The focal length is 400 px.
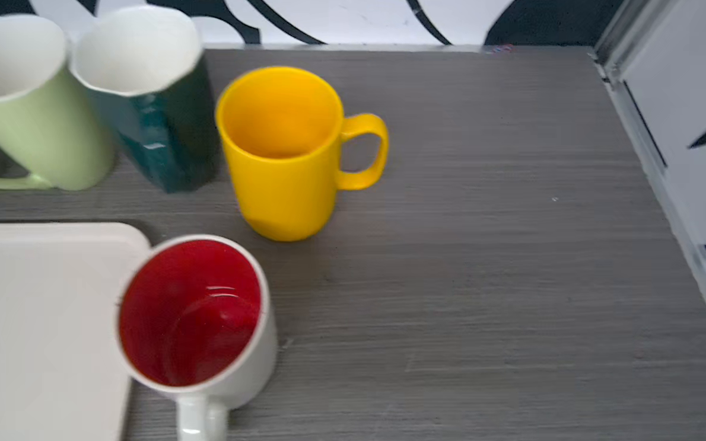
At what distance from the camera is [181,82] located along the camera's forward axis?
250 millimetres

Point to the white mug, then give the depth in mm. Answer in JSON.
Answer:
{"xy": [197, 329], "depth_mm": 269}

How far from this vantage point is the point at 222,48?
44.6 centimetres

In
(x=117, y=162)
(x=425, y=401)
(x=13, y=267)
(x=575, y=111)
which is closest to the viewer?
(x=425, y=401)

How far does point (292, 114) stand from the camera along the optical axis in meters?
0.294

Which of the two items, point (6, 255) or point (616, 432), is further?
point (6, 255)

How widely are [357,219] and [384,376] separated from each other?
0.124 metres

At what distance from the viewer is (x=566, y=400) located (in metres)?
0.277

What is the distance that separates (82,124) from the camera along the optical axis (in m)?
0.289

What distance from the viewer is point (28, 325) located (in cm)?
26.8

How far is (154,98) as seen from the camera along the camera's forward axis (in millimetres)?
243

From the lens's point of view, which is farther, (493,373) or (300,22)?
(300,22)

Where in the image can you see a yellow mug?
(282, 158)

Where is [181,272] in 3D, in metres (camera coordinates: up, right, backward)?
(-0.031, -0.110, -0.244)

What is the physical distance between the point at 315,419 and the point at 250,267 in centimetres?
10.9

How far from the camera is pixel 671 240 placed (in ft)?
1.162

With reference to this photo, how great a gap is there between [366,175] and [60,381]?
0.262 metres

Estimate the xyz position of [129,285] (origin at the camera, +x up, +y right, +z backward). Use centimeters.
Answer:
(-3.4, -12.6, -21.2)

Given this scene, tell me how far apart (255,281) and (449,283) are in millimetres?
156
